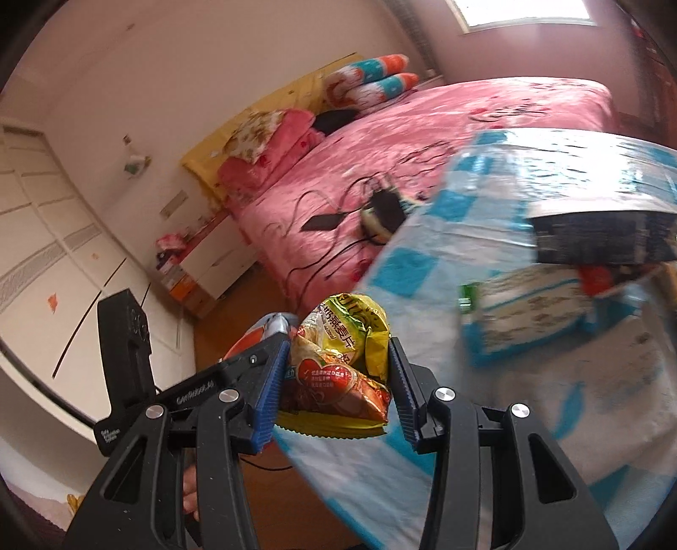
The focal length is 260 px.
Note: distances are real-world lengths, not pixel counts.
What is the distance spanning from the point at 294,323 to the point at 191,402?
1.309 feet

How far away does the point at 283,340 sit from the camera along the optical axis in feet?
0.36

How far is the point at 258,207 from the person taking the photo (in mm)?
1230

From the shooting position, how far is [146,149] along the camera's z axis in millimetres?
1406

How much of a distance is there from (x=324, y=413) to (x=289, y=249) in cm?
64.2

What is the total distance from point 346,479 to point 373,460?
0.081 ft

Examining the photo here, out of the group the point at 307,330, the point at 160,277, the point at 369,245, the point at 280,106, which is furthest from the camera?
the point at 280,106

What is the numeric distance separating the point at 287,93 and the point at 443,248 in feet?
7.21

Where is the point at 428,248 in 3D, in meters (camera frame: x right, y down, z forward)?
(0.091, -0.032, 0.261)

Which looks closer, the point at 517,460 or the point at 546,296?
the point at 517,460

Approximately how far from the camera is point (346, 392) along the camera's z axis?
0.09m

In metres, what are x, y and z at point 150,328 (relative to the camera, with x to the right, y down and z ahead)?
(-1.213, 0.311, 1.321)

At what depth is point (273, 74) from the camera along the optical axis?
5.405 ft

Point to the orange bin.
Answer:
[249, 339]

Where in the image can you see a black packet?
[605, 237]

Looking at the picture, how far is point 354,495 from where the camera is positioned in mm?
132

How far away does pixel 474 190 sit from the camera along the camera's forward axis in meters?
0.29

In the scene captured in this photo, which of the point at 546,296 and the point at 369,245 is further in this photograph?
the point at 369,245

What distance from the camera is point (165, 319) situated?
61.21 inches
